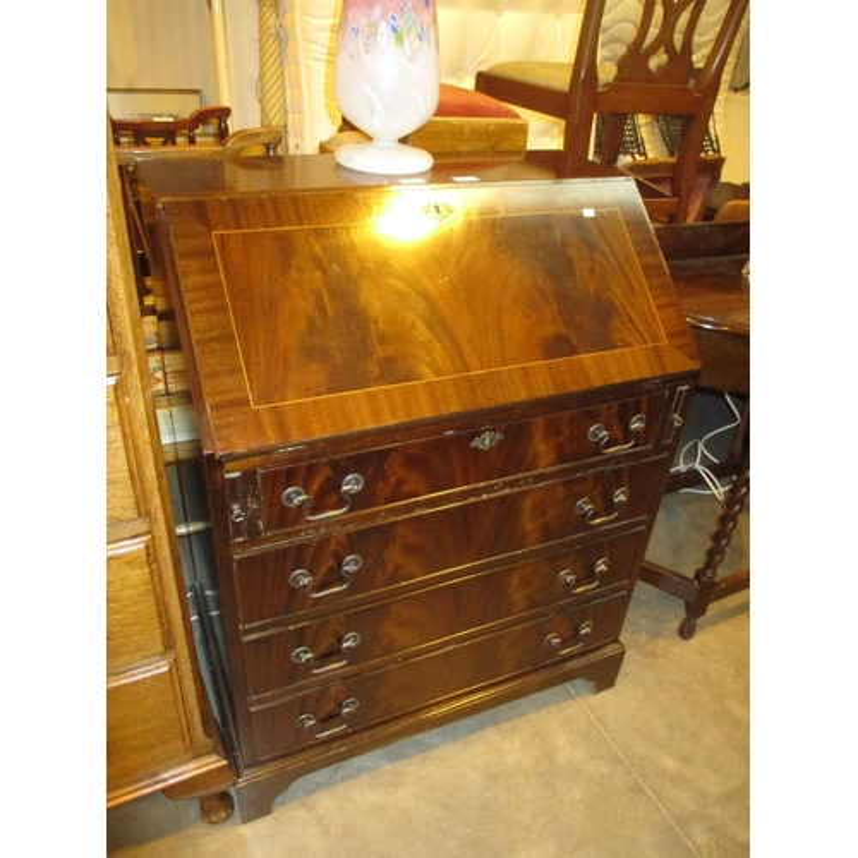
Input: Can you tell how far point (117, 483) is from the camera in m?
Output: 1.3
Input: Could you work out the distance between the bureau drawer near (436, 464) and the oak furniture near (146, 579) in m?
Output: 0.4
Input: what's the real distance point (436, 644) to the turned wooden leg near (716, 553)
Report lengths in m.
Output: 0.7
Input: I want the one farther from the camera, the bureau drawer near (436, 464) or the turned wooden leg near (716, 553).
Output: turned wooden leg
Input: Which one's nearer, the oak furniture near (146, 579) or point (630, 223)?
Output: oak furniture near (146, 579)
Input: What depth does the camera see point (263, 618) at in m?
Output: 1.5
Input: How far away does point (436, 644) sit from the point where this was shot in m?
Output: 1.7
